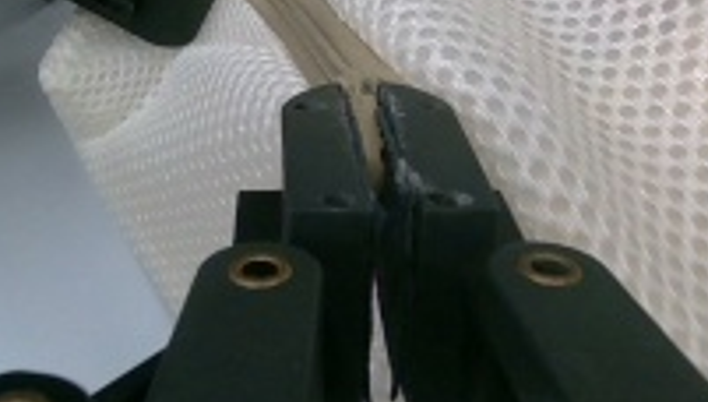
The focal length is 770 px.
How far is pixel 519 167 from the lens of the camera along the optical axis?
0.115 m

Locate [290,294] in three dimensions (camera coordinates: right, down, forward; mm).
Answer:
(-6, 8, 69)

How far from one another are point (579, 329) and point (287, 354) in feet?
0.080

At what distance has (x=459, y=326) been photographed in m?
0.082

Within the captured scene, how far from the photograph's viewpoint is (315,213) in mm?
80

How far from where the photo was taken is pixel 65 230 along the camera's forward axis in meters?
0.273

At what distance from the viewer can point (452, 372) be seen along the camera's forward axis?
3.29 inches

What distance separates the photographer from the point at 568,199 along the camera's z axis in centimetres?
11.3

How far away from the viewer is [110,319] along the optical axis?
9.86 inches

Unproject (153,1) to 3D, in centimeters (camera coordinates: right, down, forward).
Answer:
(-5.6, -5.5, 20.6)

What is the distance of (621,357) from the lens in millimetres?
63

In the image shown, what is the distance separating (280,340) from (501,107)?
6.8 cm

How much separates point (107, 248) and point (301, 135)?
0.613 ft

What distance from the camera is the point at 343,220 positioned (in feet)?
0.263

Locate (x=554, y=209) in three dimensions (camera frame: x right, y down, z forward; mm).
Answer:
(29, 1, 112)
